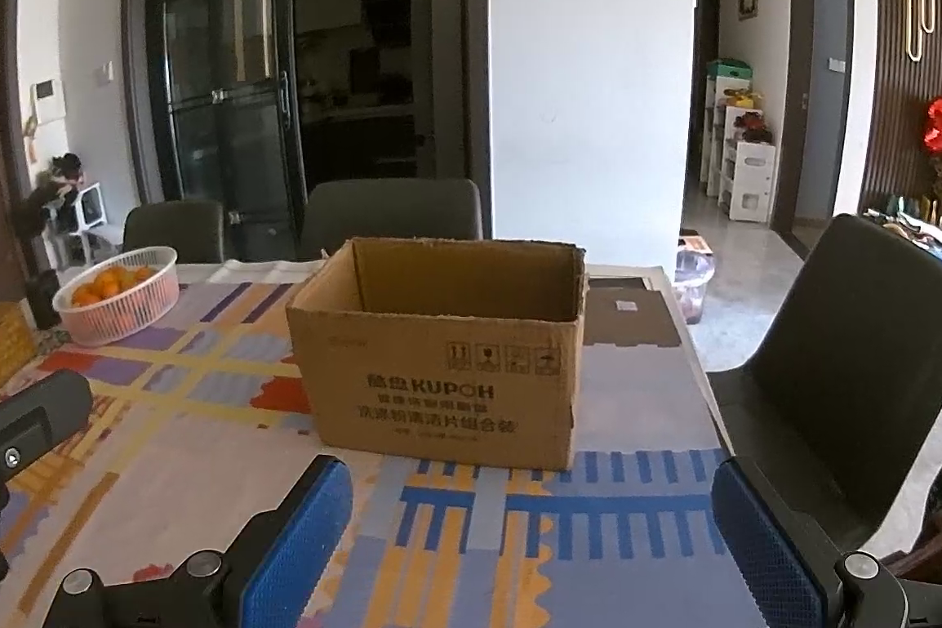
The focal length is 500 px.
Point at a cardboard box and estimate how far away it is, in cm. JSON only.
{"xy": [427, 349], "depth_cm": 36.0}
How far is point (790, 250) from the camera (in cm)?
303.1
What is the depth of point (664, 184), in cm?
148.3
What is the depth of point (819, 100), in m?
2.86
